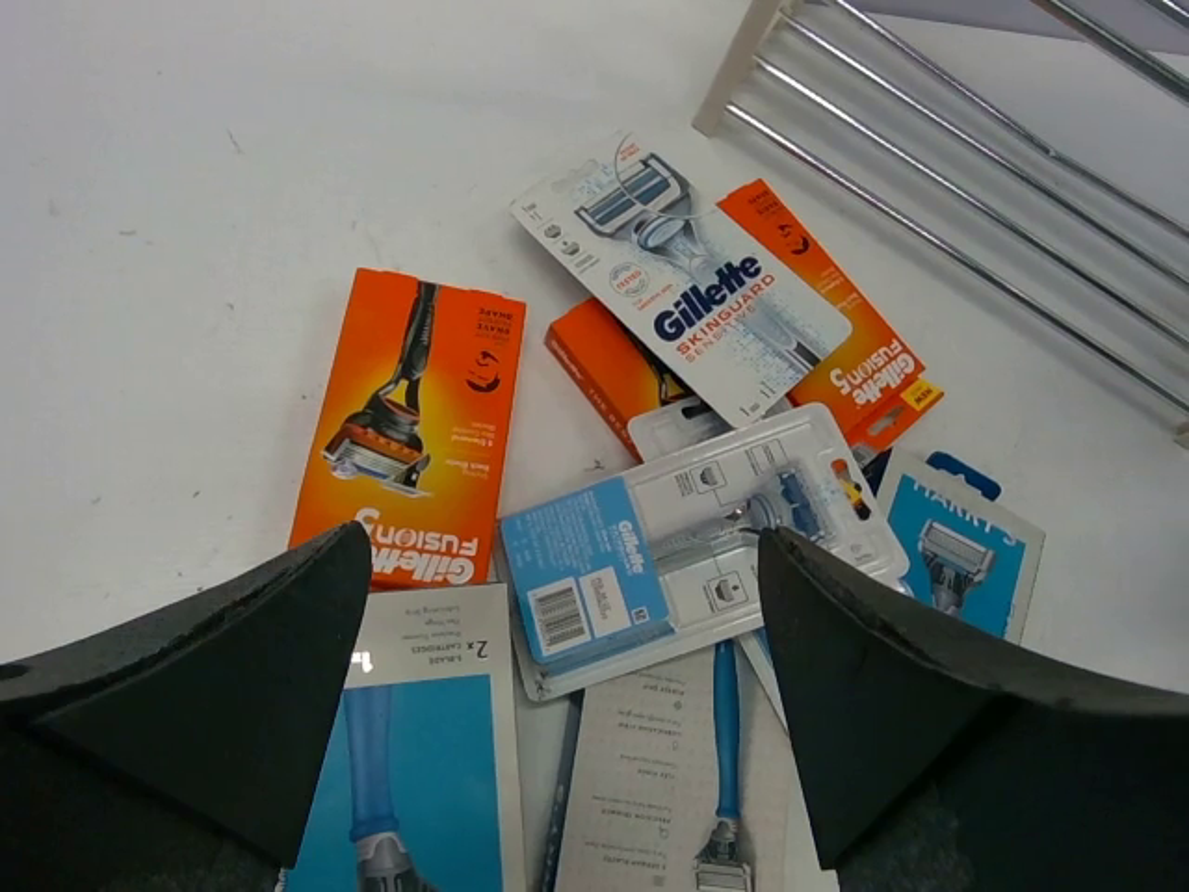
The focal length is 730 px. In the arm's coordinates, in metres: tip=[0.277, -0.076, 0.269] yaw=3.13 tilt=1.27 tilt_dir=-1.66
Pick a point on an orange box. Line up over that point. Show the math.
Orange box: at (411, 437)
Going straight down, the gripper lands at: (478, 650)
Gap right in the image ≈ -0.040 m
Gap up in the image ≈ 0.112 m
Image right, in the arm's axes = (cos(yaw), sin(yaw)) = (cos(3.13), sin(3.13)) = (-1.000, 0.012)
Image up, in the arm's axes = (-sin(yaw), cos(yaw)) = (-0.012, -1.000)
Move = gap right · image right + gap up · image up = -0.040 · (-1.000, 0.012) + 0.112 · (-0.012, -1.000) = (0.039, -0.112) m
Goal = tip + move = (0.277, -0.076) + (0.039, -0.112) = (0.316, -0.188) m
Distance to move = √(0.039² + (-0.112)²) = 0.119 m
Already lined up (within 0.02 m)? 0.119 ≥ 0.02, so no
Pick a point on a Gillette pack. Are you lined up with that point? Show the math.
Gillette pack: at (628, 567)
Going straight down, the gripper lands at: (478, 650)
Gap right in the image ≈ 0.071 m
Gap up in the image ≈ 0.041 m
Image right, in the arm's axes = (cos(yaw), sin(yaw)) = (cos(3.13), sin(3.13)) = (-1.000, 0.012)
Image up, in the arm's axes = (-sin(yaw), cos(yaw)) = (-0.012, -1.000)
Move = gap right · image right + gap up · image up = 0.071 · (-1.000, 0.012) + 0.041 · (-0.012, -1.000) = (-0.071, -0.040) m
Goal = tip + move = (0.277, -0.076) + (-0.071, -0.040) = (0.206, -0.116) m
Distance to move = √((-0.071)² + (-0.040)²) = 0.081 m
Lined up (within 0.02 m)? 0.081 ≥ 0.02, so no
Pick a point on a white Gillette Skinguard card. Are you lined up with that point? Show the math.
White Gillette Skinguard card: at (729, 316)
Going straight down, the gripper lands at: (478, 650)
Gap right in the image ≈ 0.133 m
Gap up in the image ≈ 0.195 m
Image right, in the arm's axes = (cos(yaw), sin(yaw)) = (cos(3.13), sin(3.13)) = (-1.000, 0.012)
Image up, in the arm's axes = (-sin(yaw), cos(yaw)) = (-0.012, -1.000)
Move = gap right · image right + gap up · image up = 0.133 · (-1.000, 0.012) + 0.195 · (-0.012, -1.000) = (-0.135, -0.193) m
Goal = tip + move = (0.277, -0.076) + (-0.135, -0.193) = (0.142, -0.269) m
Distance to move = √((-0.135)² + (-0.193)²) = 0.236 m
Lined up (within 0.02 m)? 0.236 ≥ 0.02, so no
